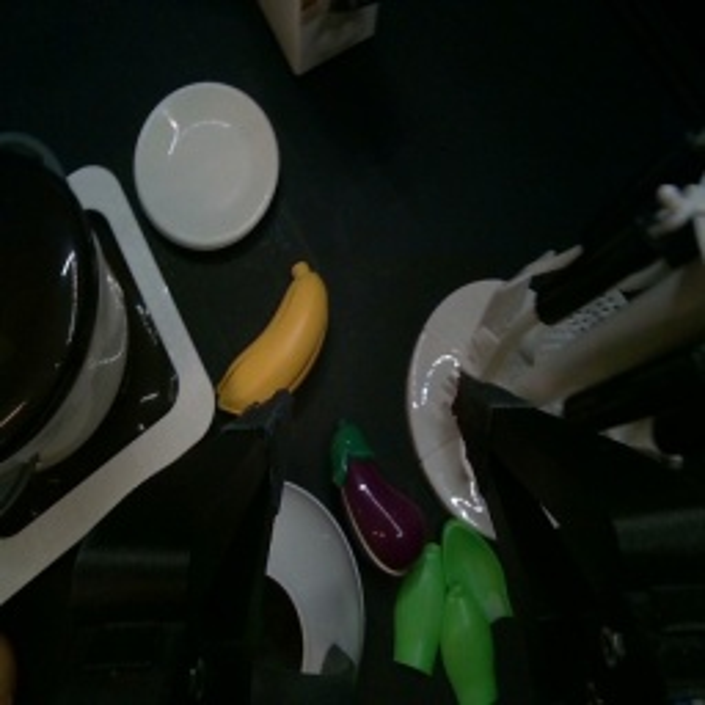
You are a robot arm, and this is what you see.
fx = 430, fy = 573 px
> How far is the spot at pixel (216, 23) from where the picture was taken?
About 35.1 centimeters.
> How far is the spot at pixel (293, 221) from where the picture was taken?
About 32.1 centimeters.
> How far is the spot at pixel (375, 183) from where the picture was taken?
About 33.6 centimeters.
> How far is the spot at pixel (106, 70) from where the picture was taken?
About 33.2 centimeters.
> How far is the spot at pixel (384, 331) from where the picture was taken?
About 31.0 centimeters.
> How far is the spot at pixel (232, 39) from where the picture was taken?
About 34.9 centimeters.
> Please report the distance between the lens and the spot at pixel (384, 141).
Roughly 34.5 centimeters.
